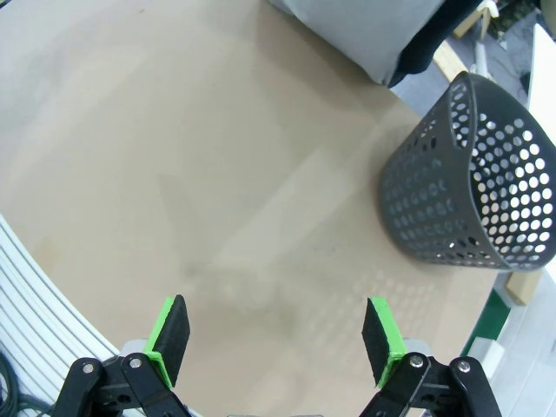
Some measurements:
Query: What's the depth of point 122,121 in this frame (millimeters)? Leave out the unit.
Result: 404
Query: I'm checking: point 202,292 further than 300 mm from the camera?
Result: yes
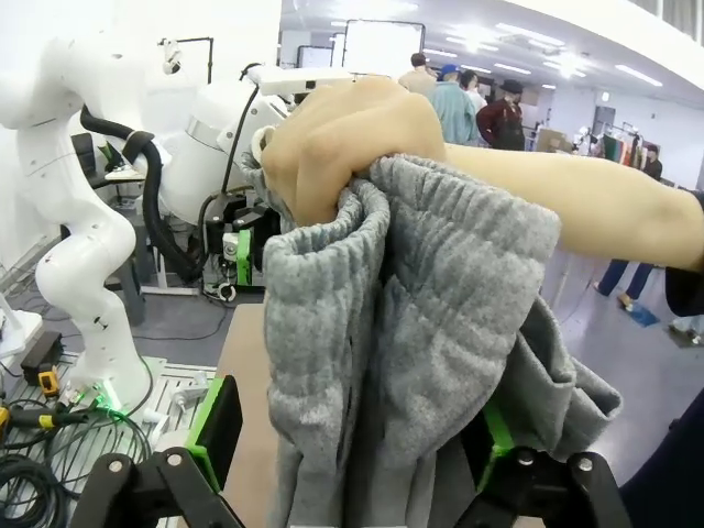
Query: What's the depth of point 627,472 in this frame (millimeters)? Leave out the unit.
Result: 1409
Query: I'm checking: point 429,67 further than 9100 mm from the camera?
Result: no
